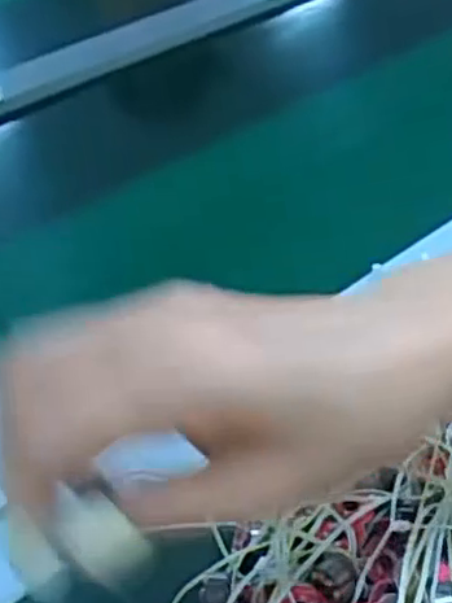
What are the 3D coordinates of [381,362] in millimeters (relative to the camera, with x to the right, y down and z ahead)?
(40, 16, 219)

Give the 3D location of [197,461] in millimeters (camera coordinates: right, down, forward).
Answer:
(-7, 39, 205)

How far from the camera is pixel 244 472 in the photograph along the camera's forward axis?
0.208m

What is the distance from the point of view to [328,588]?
0.284 meters

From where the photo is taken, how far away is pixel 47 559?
0.209m

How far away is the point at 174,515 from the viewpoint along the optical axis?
21.4cm

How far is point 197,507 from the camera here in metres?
0.214

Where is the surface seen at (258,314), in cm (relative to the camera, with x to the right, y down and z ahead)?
(0.9, 0.4, 22.2)

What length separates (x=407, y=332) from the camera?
0.226 m

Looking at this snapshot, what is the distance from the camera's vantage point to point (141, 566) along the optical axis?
209 millimetres

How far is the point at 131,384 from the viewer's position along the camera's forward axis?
0.200 m

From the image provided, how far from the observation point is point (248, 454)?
0.206 meters
